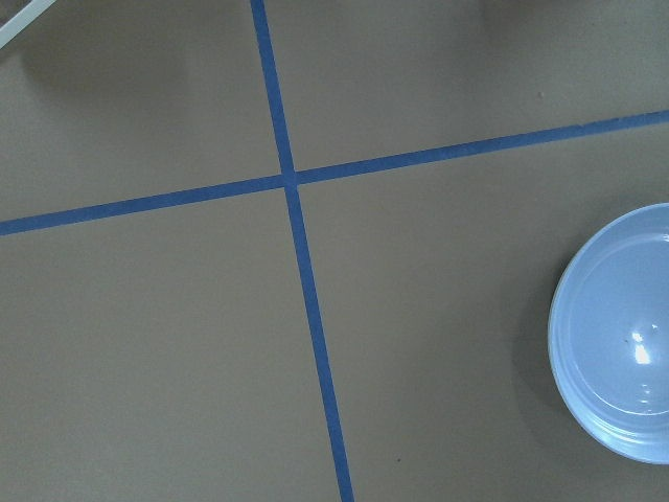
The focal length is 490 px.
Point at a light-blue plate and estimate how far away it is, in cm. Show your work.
Location: (617, 335)
Edge pixels: (608, 224), (608, 448)
Span in pixels = 448 - 224 = 224 px
Real span ≈ 17.2 cm
Depth = focal length * real span / span in pixels = 490 * 17.2 / 224 = 37.6 cm
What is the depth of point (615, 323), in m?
0.388
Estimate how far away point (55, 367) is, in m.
0.356
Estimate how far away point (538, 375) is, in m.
0.387
